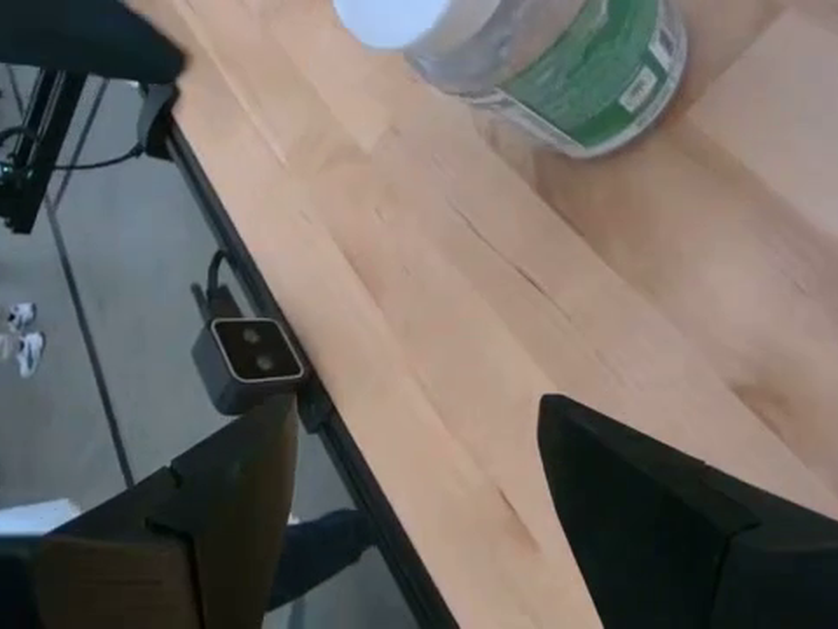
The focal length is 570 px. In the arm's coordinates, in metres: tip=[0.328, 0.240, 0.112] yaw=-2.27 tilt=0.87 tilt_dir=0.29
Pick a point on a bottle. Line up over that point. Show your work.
Bottle: at (550, 51)
Where the gripper would land: (649, 391)
Error right in the image ≈ 0.006 m (measured parallel to the ground, though from here the point appears left of the landing spot)
Error up in the image ≈ 0.090 m
Image right, in the arm's axes = (cos(yaw), sin(yaw)) = (cos(-2.27), sin(-2.27)) = (-0.644, -0.765)
Image up, in the arm's axes = (-sin(yaw), cos(yaw)) = (0.765, -0.644)
Move = error right · image right + error up · image up = 0.006 · (-0.644, -0.765) + 0.090 · (0.765, -0.644) = (0.065, -0.063) m
New position = tip + move = (0.328, 0.240) + (0.065, -0.063) = (0.393, 0.177) m
Length of the move = √(0.065² + (-0.063)²) = 0.091 m
Lined up before the move (within 0.02 m)? 0.091 ≥ 0.02, so no
